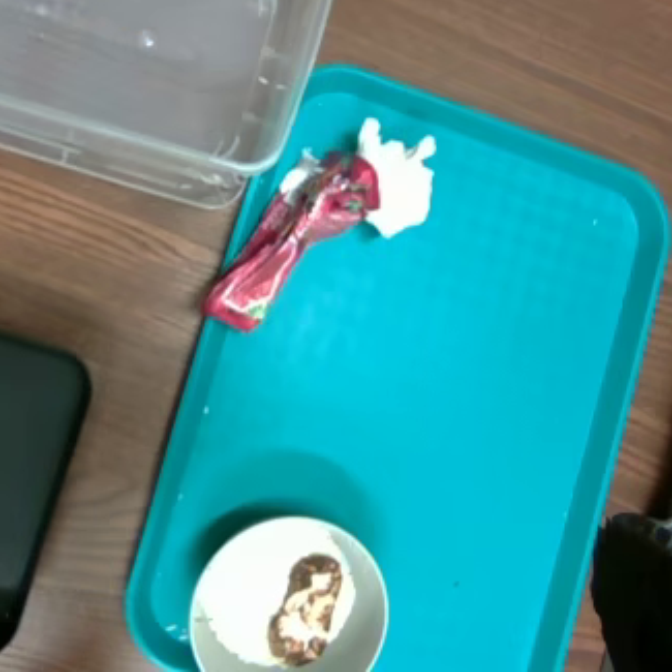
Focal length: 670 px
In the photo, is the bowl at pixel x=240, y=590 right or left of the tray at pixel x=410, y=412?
left

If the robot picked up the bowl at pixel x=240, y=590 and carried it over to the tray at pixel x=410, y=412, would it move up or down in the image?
up

